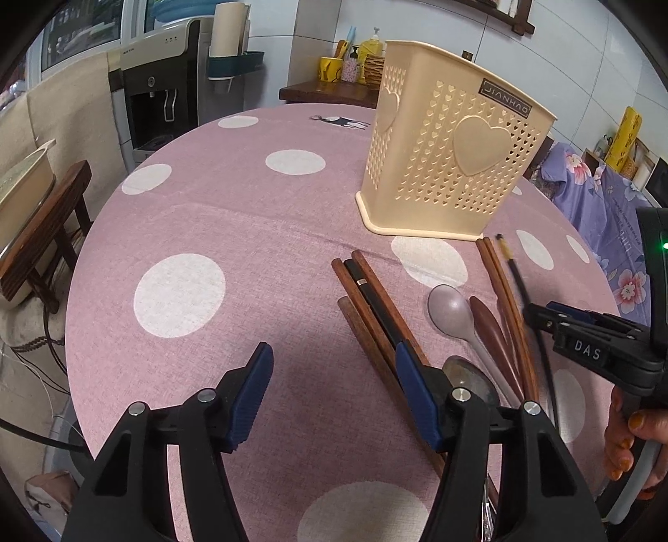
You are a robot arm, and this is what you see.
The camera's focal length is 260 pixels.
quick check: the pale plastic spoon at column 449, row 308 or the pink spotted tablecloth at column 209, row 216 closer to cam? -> the pale plastic spoon
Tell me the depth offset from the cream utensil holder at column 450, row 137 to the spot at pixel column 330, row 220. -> approx. 7.1 cm
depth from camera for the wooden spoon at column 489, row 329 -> approx. 15.4 cm
